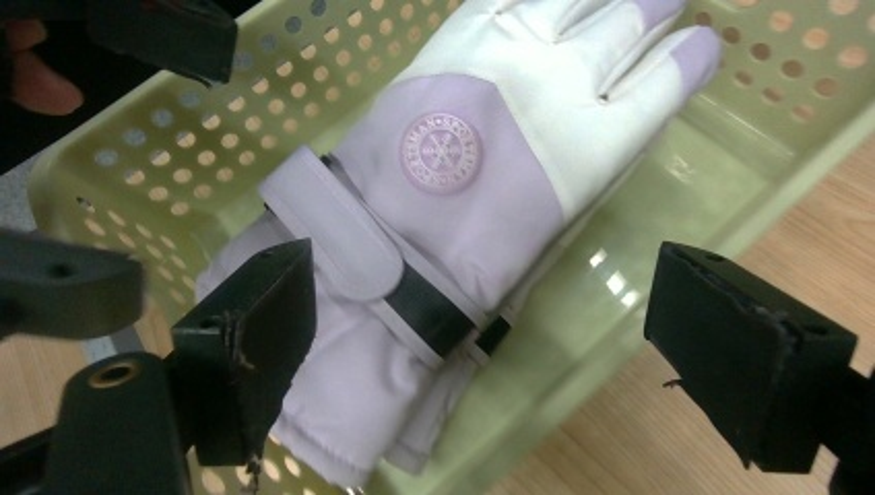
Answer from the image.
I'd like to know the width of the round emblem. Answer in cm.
Approx. 2.8 cm

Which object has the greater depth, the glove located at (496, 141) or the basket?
The basket

